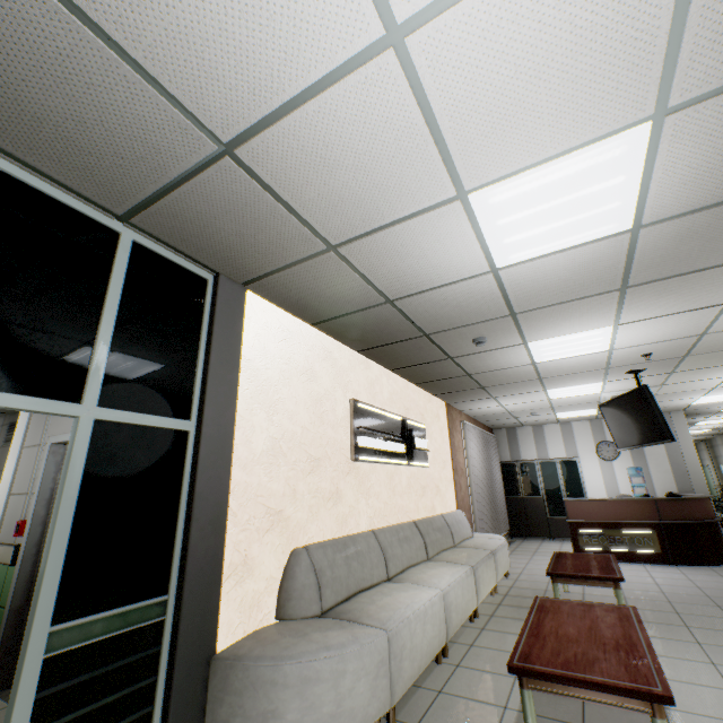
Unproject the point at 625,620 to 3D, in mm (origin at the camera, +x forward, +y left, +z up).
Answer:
(2801, -2044, -2009)

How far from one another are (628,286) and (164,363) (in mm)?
4116

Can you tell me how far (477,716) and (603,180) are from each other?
371cm

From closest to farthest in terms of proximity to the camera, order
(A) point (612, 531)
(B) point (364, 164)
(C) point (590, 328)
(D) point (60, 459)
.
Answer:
1. (B) point (364, 164)
2. (D) point (60, 459)
3. (C) point (590, 328)
4. (A) point (612, 531)

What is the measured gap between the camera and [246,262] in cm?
289

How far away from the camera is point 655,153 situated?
2051 millimetres

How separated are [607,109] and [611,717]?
12.6 feet

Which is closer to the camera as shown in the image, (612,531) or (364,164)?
(364,164)

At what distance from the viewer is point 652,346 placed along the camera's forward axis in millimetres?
5004

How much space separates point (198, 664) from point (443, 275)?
3.28m

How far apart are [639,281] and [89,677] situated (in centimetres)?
487

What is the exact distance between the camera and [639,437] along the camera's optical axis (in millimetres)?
5766

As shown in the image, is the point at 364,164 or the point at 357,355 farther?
the point at 357,355

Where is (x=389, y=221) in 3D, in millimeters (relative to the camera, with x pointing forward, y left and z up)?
(2498, -191, 964)

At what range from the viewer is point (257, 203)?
7.56ft

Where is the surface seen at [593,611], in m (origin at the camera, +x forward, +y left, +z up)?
(3.02, -1.94, -2.09)

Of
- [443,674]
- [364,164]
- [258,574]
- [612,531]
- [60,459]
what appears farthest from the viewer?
[612,531]

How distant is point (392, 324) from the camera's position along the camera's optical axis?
4.08 m

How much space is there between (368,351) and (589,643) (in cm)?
348

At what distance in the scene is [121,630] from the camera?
202 centimetres

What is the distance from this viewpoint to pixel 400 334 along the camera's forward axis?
436 cm

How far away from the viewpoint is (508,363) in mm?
5516

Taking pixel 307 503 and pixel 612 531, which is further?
pixel 612 531
